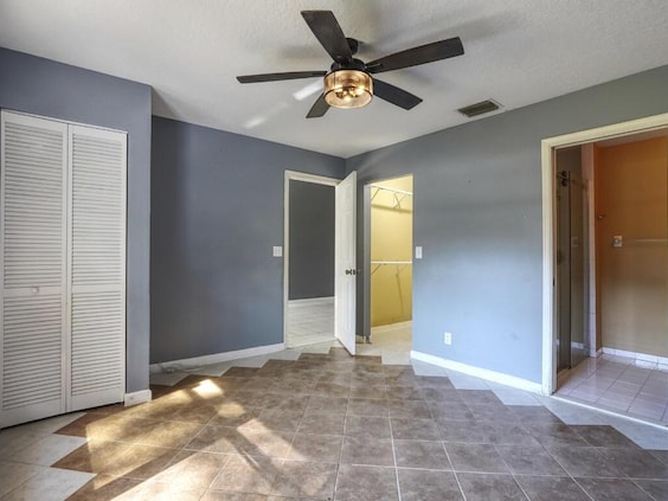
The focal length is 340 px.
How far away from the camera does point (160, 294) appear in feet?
10.5

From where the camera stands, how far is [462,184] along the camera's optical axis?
3396 millimetres

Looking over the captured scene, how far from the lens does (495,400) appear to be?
2.73 metres

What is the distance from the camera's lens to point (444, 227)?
353cm

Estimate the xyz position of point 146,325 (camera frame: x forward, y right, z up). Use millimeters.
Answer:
(2591, -1472, -584)

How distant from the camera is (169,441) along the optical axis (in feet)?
6.71

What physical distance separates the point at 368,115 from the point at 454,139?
97 centimetres

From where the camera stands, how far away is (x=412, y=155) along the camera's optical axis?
12.6 feet

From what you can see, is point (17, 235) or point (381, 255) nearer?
point (17, 235)

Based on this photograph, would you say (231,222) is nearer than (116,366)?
No

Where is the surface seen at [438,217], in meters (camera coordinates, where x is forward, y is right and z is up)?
(3.59, 1.09, 0.35)

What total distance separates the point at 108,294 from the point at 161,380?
1012mm

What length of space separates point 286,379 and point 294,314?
3.04 m

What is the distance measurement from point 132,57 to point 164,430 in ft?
8.12

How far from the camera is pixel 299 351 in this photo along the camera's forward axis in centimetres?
397

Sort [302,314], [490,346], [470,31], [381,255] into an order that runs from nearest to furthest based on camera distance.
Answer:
[470,31] → [490,346] → [381,255] → [302,314]

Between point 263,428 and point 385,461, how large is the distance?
826 mm

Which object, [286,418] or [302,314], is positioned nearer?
[286,418]

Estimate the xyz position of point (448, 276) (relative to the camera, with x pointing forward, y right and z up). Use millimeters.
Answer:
(3494, 1162, -267)

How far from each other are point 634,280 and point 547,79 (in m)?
2.81

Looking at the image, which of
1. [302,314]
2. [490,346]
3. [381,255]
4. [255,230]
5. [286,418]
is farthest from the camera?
[302,314]

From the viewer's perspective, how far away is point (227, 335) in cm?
360

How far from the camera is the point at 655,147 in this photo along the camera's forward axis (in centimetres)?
381
